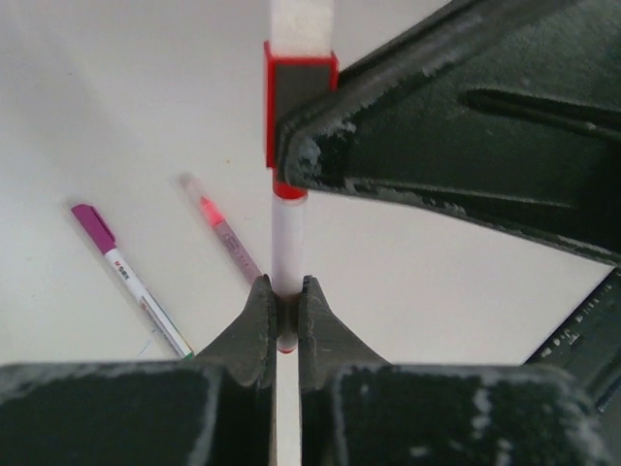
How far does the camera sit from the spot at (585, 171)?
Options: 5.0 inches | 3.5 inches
3.5 inches
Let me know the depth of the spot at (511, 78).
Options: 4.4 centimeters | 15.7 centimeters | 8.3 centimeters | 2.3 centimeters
8.3 centimeters
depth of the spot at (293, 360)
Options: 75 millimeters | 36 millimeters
75 millimeters
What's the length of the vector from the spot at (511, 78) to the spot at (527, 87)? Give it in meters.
0.004 meters
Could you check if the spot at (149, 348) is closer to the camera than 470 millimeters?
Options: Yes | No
Yes
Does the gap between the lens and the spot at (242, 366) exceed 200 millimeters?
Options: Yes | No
No
